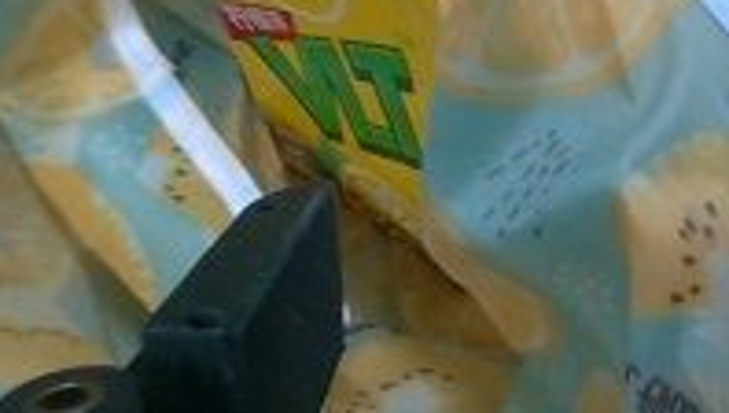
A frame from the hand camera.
<question>What is the range offset of the point at (587,105) behind the point at (193,396)?
(A) 2.9 inches
(B) 1.4 inches</question>
<answer>(B)</answer>
<question>What is the range offset of the point at (487,322) behind the point at (498,156)?
(A) 2.9 inches
(B) 5.8 inches
(C) 11.6 inches
(D) 23.4 inches</question>
<answer>(A)</answer>
<question>What is the range offset of the point at (417,160) behind the point at (520,219)?
(A) 2.1 inches
(B) 1.5 inches</question>
<answer>(B)</answer>
<question>Let me check the distance from the point at (520,219) to the point at (498,156). I need it in inches.</question>
<answer>0.4 inches</answer>
<question>i need the depth for the point at (495,212)
(A) 7.1 inches
(B) 4.6 inches</question>
<answer>(B)</answer>
